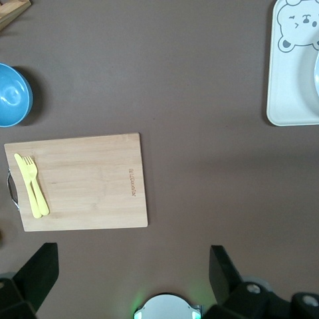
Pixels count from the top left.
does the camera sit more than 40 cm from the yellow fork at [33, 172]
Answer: yes
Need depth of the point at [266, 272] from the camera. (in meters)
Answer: 0.689 m
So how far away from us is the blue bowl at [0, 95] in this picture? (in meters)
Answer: 0.577 m
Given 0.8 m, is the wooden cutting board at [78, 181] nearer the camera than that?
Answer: yes
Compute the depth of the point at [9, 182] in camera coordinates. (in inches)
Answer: 25.3 in
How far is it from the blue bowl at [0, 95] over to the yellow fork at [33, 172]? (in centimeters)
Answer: 19.2 cm
